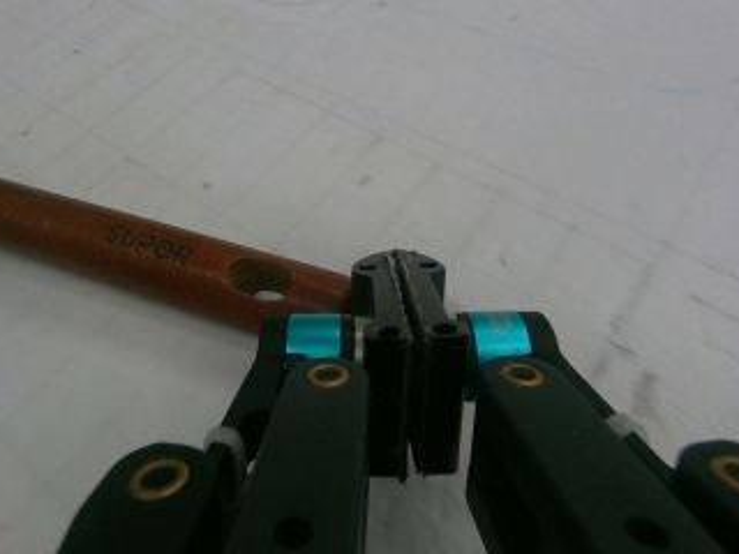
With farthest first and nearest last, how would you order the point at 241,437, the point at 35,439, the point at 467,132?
1. the point at 467,132
2. the point at 35,439
3. the point at 241,437

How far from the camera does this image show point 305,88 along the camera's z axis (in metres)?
0.159

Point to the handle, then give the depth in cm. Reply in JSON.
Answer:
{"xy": [84, 236], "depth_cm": 11.6}

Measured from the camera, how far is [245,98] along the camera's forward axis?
0.519 feet

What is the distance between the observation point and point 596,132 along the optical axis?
14.7 centimetres

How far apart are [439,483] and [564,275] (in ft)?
0.191

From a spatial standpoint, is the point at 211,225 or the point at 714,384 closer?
the point at 714,384

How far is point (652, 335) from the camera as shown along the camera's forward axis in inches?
4.51

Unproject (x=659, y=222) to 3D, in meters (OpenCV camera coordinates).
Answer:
(0.073, -0.014, 0.130)

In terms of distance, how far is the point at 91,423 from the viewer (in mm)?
106

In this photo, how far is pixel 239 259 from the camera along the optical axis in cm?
9.7

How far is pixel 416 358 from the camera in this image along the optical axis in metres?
0.078

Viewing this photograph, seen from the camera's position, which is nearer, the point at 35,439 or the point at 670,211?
the point at 35,439

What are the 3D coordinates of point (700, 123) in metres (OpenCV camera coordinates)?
(0.094, -0.044, 0.148)

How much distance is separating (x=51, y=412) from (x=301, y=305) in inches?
2.49

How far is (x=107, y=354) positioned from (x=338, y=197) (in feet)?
0.229

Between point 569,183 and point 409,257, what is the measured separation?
6.3 centimetres

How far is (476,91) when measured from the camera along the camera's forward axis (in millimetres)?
157
